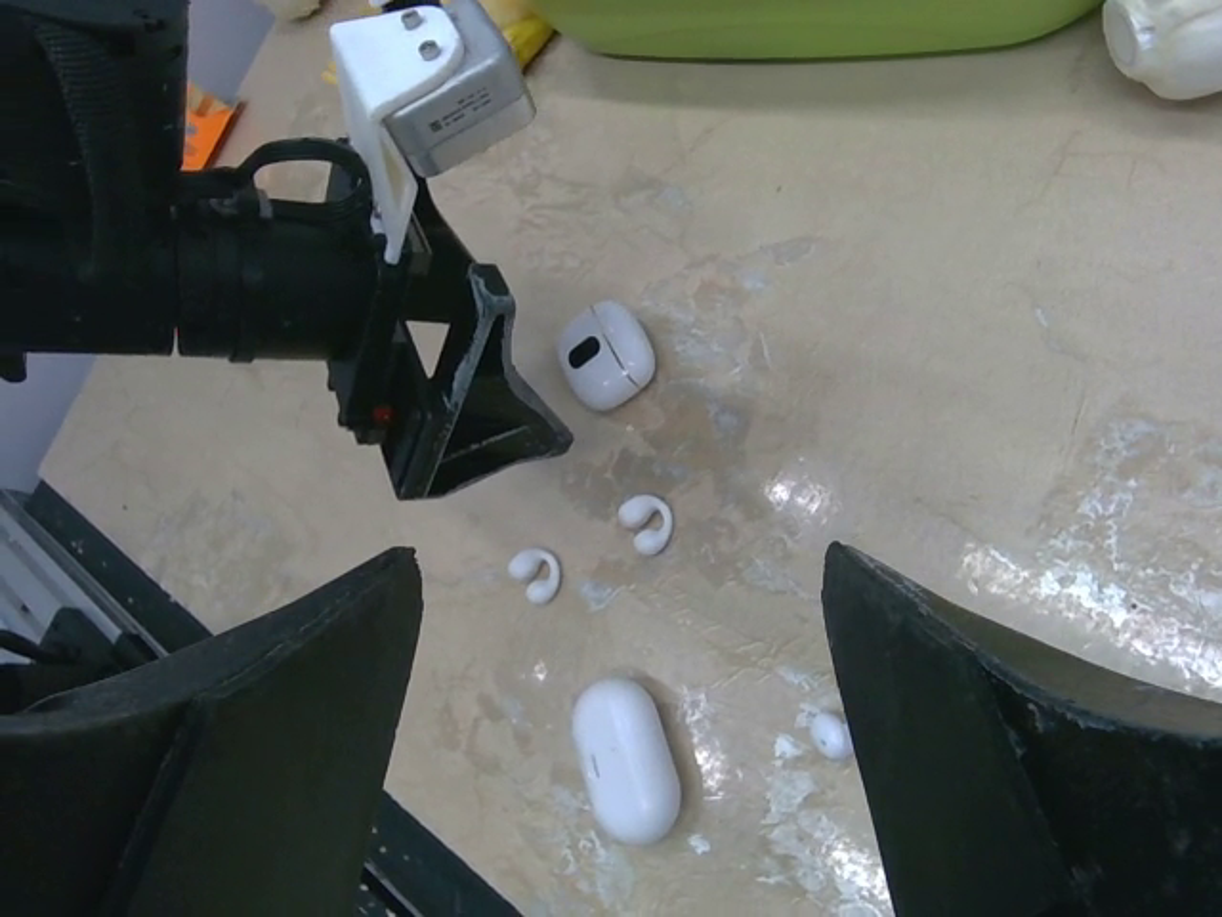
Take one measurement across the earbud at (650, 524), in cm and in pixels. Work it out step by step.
Real span ≈ 2.7 cm
Opposite edges: (632, 497), (665, 546)
Span in pixels = √((665 − 632)² + (546 − 497)²) = 59 px
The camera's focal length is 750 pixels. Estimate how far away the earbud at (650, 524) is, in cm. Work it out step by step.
Distance = focal length × real span ÷ span in pixels = 750 × 2.7 ÷ 59 = 34.3 cm
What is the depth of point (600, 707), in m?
0.32
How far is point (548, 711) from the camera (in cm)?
35.2
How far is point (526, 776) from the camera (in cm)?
34.9
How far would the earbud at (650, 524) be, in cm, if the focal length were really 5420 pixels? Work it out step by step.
Distance = focal length × real span ÷ span in pixels = 5420 × 2.7 ÷ 59 = 248.0 cm
